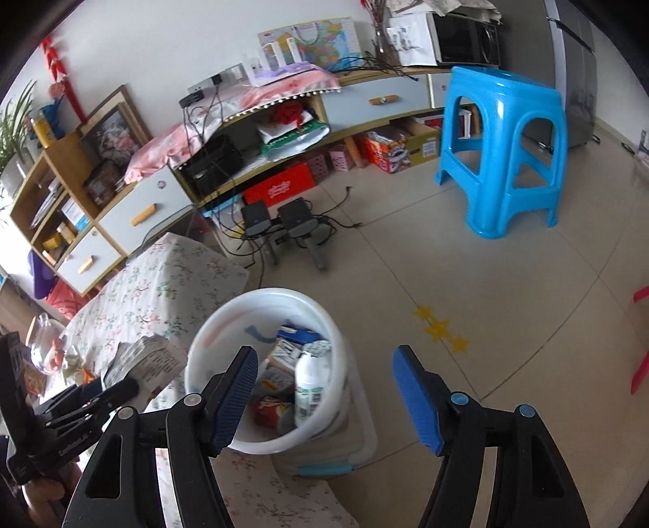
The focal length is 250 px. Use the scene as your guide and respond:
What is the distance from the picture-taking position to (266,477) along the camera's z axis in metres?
0.263

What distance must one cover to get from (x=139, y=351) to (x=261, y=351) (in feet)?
0.674

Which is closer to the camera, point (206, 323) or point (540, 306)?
point (206, 323)

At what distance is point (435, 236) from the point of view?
673mm

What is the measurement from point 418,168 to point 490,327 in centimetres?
70.5

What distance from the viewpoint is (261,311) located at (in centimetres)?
31.8

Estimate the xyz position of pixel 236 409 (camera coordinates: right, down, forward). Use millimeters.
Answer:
(-34, 47, 82)

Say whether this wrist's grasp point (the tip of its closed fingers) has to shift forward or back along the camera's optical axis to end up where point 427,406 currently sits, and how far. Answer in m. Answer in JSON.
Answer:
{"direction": "back", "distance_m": 0.057}

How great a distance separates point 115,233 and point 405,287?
101.5 centimetres

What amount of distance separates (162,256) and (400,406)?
55.5cm

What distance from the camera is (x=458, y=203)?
28.59 inches

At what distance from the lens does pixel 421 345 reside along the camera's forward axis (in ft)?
1.672

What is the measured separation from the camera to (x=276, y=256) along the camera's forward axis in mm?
791

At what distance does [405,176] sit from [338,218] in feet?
1.126

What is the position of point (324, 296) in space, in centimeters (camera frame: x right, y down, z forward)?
(-0.4, 2.7, 65.5)

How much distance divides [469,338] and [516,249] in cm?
33.3

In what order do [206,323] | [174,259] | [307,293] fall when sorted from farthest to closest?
[307,293] > [174,259] > [206,323]

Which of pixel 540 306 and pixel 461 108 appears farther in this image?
pixel 461 108

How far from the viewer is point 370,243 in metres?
0.719

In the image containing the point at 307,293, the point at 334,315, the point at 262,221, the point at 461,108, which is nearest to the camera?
the point at 334,315

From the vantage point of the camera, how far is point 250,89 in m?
0.659

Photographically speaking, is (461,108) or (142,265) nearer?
(142,265)

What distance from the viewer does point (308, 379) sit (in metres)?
0.254

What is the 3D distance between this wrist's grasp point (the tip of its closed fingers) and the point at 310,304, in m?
0.144

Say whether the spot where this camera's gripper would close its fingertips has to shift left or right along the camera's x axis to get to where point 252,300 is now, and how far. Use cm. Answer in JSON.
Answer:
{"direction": "left", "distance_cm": 9.2}

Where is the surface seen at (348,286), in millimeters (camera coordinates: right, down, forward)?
(58, 1, 653)

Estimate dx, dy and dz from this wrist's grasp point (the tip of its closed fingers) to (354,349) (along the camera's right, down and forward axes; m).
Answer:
(0.063, 0.107, 0.419)
